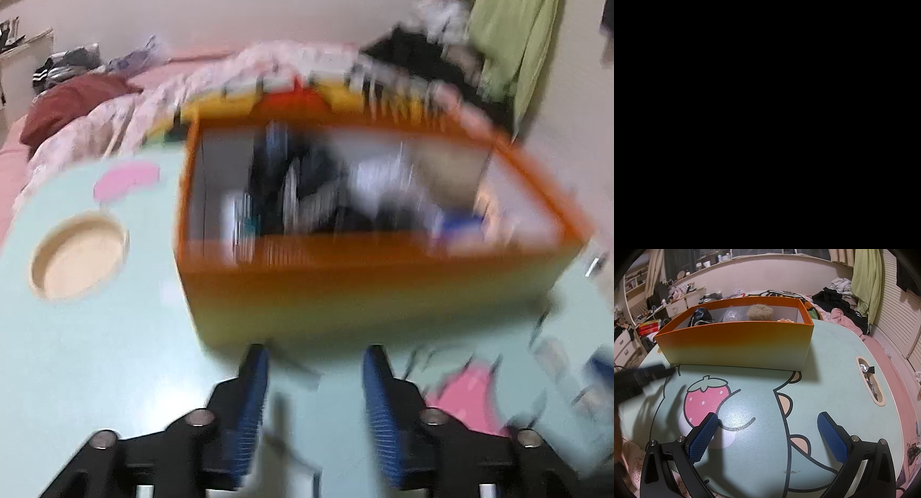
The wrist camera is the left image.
[INFO] viewer distance to the box at (369, 283) (cm): 15.8
[INFO] point (543, 415) ↔ the box at (369, 283) distance (cm): 16.3
[INFO] point (543, 415) depth (cm): 16.4
[INFO] point (422, 10)–point (476, 40) distance (cm): 25.5
